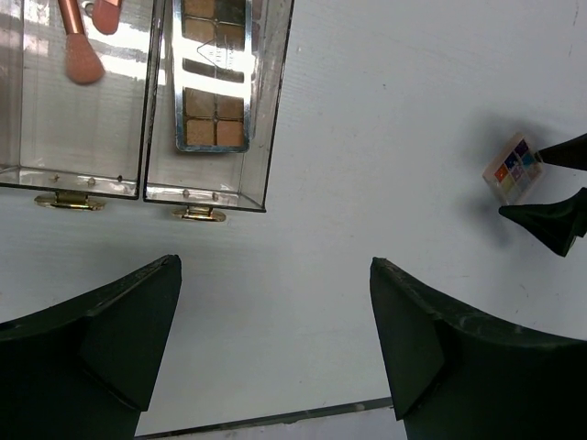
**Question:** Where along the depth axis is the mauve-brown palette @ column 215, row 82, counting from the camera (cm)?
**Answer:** about 24.4 cm

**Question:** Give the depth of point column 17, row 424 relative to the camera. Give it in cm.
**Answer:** about 6.5 cm

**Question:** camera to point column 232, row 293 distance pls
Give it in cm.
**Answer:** about 32.2 cm

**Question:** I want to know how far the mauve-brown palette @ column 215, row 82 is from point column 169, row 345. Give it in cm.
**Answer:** about 21.8 cm

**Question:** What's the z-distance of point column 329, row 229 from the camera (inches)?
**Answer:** about 13.5 in

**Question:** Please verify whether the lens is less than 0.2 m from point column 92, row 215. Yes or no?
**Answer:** no

